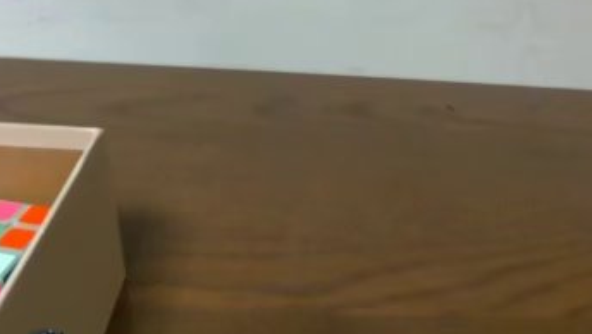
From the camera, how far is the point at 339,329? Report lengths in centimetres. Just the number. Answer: 30.7
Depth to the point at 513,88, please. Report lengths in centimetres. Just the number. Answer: 60.3
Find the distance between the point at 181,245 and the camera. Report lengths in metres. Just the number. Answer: 0.362
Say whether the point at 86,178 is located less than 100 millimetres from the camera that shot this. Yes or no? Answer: no
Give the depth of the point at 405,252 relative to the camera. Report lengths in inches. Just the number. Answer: 14.4
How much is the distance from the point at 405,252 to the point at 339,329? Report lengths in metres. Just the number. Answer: 0.082
